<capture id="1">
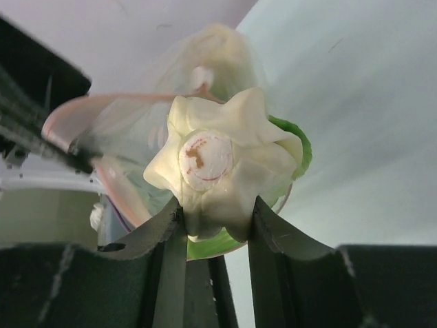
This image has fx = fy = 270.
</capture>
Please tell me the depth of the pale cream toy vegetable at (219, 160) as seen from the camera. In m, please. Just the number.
0.116

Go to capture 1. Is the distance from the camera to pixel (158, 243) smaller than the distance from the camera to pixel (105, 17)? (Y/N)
Y.

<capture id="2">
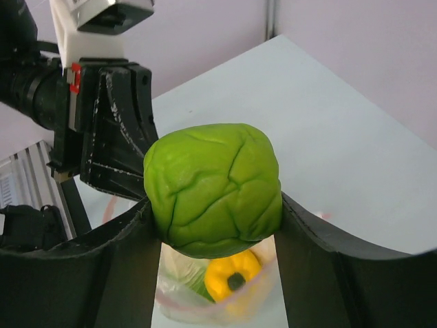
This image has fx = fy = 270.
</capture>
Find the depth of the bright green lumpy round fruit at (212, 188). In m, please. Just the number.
0.110

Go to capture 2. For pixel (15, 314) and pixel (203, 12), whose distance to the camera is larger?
pixel (203, 12)

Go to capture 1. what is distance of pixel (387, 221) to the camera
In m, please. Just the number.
0.273

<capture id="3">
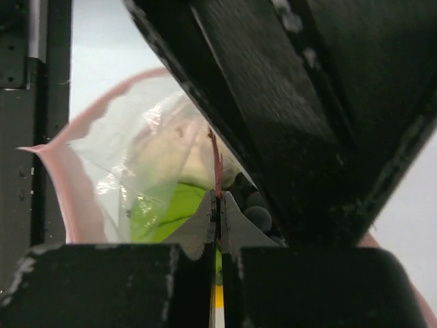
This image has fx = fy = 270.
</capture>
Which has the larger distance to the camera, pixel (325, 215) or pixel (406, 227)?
pixel (406, 227)

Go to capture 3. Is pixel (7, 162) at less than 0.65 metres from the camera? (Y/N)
Y.

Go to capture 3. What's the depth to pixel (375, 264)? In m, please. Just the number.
0.033

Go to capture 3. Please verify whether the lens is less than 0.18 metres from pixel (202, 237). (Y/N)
Y.

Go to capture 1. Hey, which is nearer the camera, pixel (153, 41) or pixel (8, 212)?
pixel (153, 41)

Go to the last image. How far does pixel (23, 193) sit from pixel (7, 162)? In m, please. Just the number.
0.045

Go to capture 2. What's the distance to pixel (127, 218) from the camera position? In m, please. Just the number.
0.102

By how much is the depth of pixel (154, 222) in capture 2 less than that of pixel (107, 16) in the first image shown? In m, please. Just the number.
0.453

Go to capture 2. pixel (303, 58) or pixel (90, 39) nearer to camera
pixel (90, 39)

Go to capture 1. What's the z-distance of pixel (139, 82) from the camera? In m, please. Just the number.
0.717

